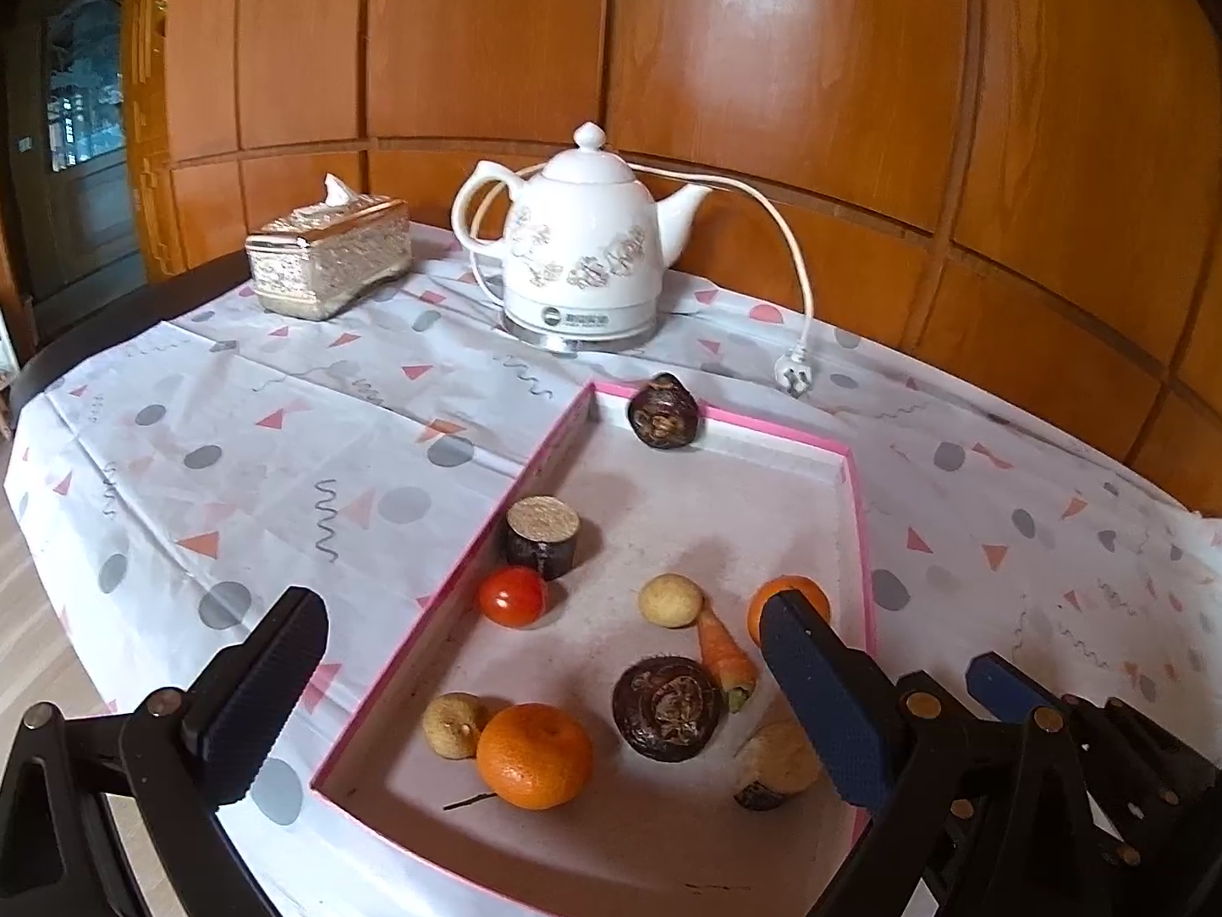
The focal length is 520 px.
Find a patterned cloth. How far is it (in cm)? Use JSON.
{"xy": [239, 452], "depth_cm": 32.2}
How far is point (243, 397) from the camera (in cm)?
37.9
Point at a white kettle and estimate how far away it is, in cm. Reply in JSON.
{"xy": [586, 245], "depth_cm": 39.9}
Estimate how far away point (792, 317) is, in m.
0.472
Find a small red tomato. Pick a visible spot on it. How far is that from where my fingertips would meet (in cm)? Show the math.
Where the fingertips would meet: at (540, 573), depth ≈ 13.1 cm
Small red tomato: at (511, 597), depth ≈ 21.3 cm
Ahead = object depth − fingertip depth = 21.3 − 13.1 = 8.2 cm
Right of the fingertips ≈ -1.3 cm
Down from the fingertips ≈ 3.3 cm
Total distance = √(ahead² + right² + down²) = √(8.2² + (-1.3)² + 3.3²) = 8.9 cm
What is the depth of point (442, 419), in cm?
35.9
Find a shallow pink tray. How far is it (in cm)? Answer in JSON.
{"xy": [652, 857], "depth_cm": 14.0}
